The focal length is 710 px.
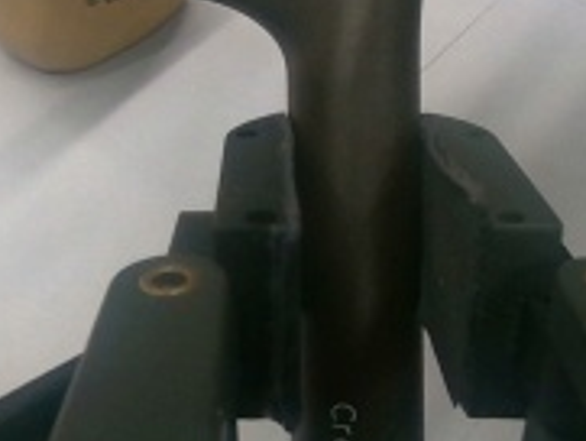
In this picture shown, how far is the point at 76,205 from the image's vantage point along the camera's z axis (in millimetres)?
239

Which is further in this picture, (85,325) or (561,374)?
(85,325)

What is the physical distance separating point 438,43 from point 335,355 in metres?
0.217

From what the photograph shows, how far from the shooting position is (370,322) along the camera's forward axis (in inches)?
3.70

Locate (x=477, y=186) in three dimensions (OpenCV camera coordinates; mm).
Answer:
(23, -4, 86)

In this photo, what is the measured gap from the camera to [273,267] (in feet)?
0.268

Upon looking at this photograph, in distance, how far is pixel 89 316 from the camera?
21.7cm

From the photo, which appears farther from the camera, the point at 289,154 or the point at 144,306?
the point at 289,154

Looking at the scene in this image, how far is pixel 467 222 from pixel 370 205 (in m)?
0.015

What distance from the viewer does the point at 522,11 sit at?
11.70 inches

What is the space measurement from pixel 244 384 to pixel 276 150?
0.032 metres

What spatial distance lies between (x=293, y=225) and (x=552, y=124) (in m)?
0.208

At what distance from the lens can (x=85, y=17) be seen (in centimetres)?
25.0

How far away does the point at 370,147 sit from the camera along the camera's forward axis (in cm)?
9.2

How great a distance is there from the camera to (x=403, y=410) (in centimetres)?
9.4

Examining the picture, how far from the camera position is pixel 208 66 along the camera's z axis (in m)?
0.276

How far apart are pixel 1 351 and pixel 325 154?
0.155m

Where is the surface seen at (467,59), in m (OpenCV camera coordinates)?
(0.070, -0.064, 0.280)

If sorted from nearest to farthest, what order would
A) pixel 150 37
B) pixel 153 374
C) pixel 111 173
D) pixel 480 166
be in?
1. pixel 153 374
2. pixel 480 166
3. pixel 111 173
4. pixel 150 37

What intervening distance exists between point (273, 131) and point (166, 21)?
20.0 cm

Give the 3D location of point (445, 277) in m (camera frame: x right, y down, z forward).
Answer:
(0.019, 0.007, 0.089)

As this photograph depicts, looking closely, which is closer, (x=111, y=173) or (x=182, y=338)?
(x=182, y=338)

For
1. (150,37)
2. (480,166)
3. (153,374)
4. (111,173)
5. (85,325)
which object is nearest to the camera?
(153,374)
